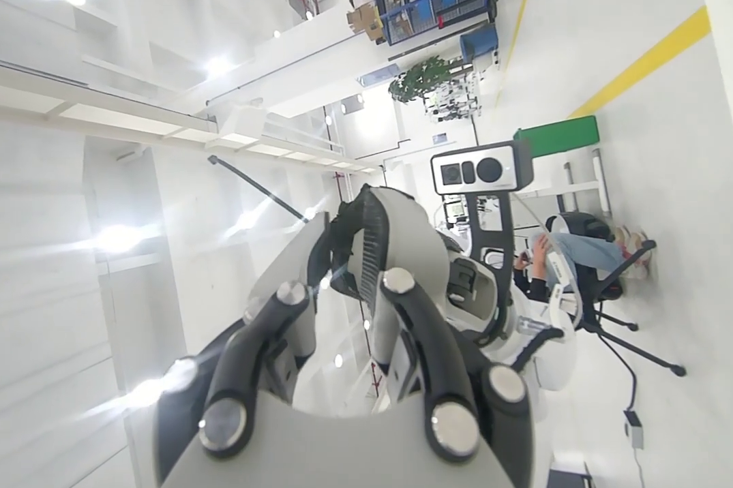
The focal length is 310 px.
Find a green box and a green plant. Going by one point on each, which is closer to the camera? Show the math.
Green box: at (569, 135), depth ≈ 214.5 cm
Green plant: at (416, 82), depth ≈ 546.3 cm
Depths: 214.5 < 546.3
Closer: green box
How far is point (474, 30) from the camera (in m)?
4.656
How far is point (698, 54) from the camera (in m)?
1.180
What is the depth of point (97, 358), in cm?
357.8
